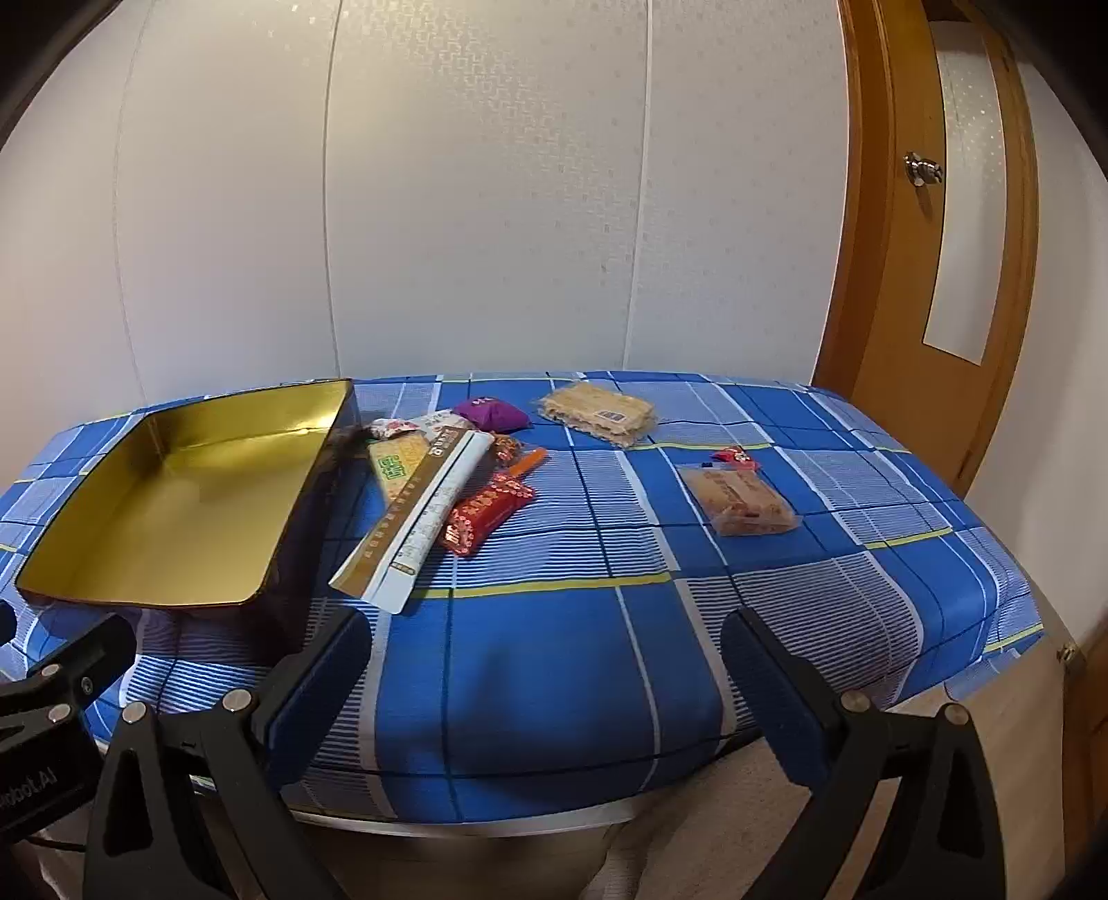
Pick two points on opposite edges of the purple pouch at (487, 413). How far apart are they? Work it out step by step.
Actual size ≈ 7.4 cm
Edge pixels: (454, 407), (531, 423)
Size in the image = √((531 − 454)² + (423 − 407)²) = 79 px
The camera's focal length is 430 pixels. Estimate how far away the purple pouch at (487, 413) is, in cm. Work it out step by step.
Depth = focal length × actual size / size in the image = 430 × 7.4 / 79 = 40.3 cm
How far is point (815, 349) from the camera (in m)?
0.604
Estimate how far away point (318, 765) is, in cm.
14.7
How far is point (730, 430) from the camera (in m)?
0.429
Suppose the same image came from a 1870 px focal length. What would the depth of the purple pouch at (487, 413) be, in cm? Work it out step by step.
Depth = focal length × actual size / size in the image = 1870 × 7.4 / 79 = 175.2 cm
